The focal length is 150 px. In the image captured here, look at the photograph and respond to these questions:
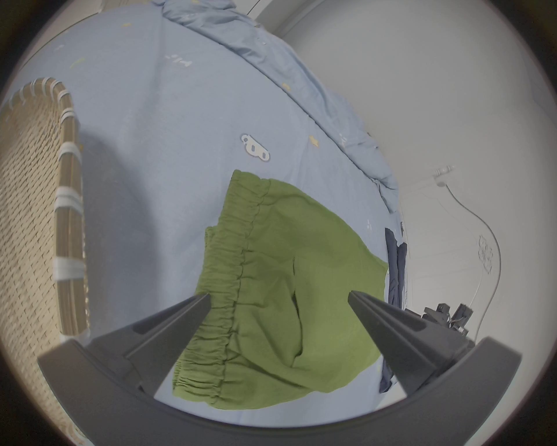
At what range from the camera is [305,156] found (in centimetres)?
27.9

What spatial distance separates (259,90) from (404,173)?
1.443m

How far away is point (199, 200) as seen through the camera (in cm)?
13.4

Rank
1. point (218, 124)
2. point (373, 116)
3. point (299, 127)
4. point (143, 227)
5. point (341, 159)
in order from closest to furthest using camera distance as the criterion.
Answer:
point (143, 227) < point (218, 124) < point (299, 127) < point (341, 159) < point (373, 116)

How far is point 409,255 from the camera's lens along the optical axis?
79.9cm

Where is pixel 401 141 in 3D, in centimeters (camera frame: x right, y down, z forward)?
(123.4, -82.3, 112.8)

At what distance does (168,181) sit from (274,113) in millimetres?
241

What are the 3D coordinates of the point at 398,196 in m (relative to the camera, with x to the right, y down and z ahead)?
(0.676, -0.151, 0.705)

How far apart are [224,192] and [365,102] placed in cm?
151.2

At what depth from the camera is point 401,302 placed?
51.9 centimetres

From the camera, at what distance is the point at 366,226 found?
40.5cm

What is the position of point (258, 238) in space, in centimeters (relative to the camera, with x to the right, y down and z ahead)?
(-1.7, 1.4, 13.2)

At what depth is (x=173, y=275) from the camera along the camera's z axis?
4.12 inches

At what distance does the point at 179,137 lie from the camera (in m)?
0.131

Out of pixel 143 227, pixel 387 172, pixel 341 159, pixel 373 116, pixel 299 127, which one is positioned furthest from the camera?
pixel 373 116

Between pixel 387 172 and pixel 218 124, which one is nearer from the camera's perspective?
pixel 218 124

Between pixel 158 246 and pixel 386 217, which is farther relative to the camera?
pixel 386 217

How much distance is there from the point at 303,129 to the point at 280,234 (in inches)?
11.09

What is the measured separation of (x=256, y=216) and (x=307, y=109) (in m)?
0.402

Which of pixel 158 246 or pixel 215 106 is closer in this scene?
pixel 158 246

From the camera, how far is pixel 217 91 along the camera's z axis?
17.9 centimetres

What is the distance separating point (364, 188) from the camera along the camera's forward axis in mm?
492
